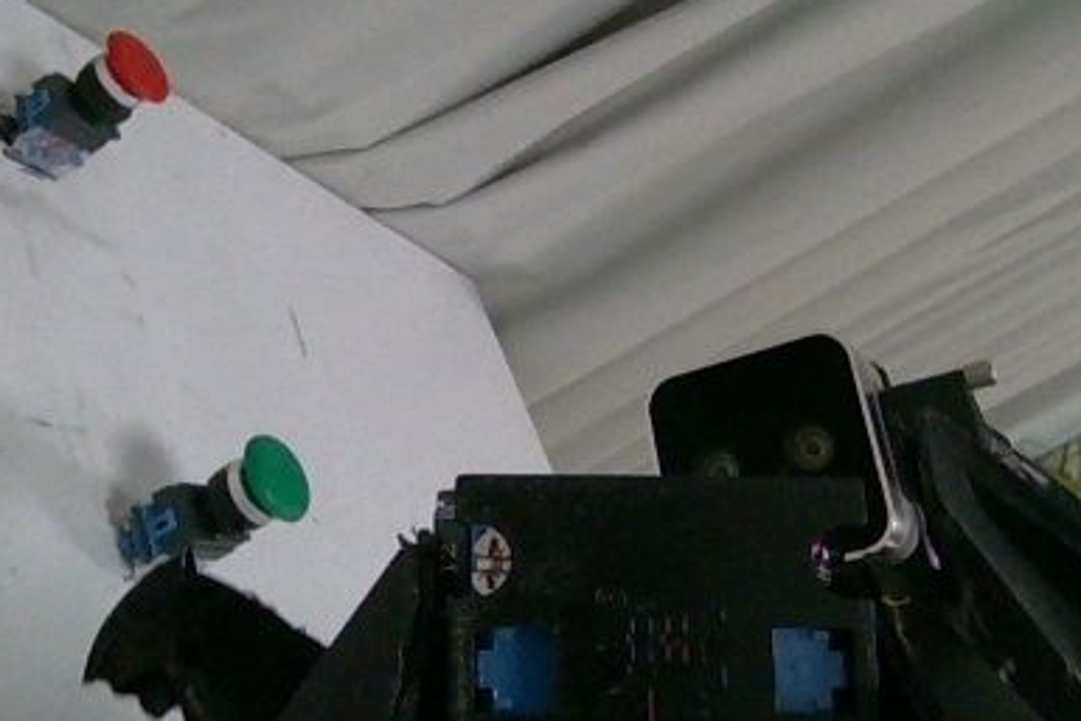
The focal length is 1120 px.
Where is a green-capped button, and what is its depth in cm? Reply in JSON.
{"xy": [273, 472], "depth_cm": 45.6}
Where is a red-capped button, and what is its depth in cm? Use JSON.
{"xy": [136, 65], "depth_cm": 51.9}
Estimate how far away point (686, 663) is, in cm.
8.0
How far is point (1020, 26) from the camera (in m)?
0.992
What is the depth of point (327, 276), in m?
0.776
